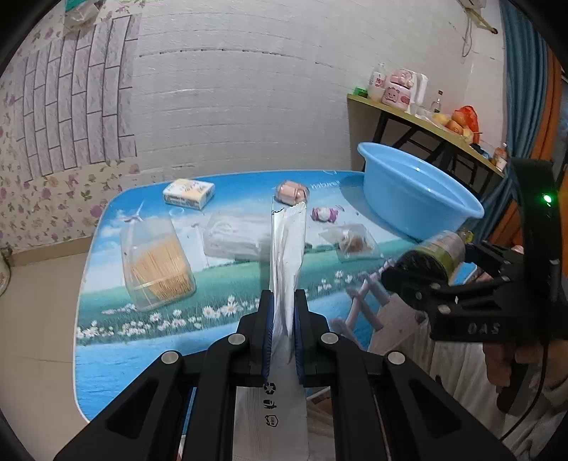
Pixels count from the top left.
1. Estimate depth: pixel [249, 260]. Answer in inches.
It's about 8.7 inches away.
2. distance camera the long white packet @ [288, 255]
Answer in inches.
I'd say 5.4 inches.
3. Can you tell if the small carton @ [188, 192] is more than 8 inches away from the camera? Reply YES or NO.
YES.
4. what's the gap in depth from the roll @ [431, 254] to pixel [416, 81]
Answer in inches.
It's 18.5 inches deeper.
